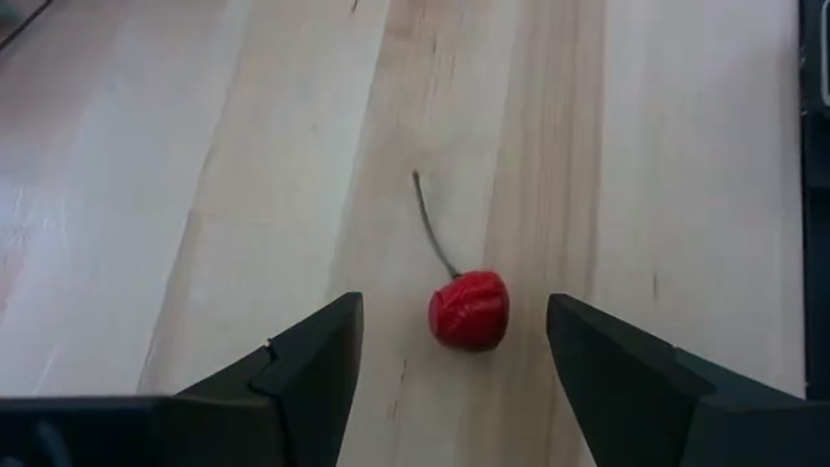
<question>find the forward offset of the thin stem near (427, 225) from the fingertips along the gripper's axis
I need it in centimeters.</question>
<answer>~2.4 centimeters</answer>
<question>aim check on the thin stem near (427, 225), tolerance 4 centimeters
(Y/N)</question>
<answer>Y</answer>
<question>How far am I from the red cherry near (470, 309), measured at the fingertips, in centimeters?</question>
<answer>~0.4 centimeters</answer>
